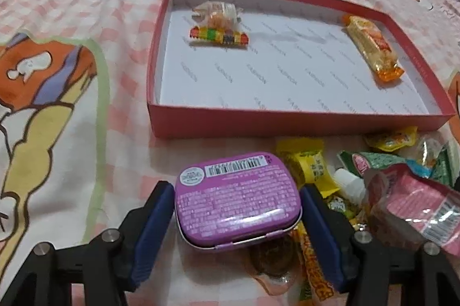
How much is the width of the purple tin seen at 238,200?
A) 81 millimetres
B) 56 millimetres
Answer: B) 56 millimetres
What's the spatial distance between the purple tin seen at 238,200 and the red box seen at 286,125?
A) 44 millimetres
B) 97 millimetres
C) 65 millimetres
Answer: C) 65 millimetres
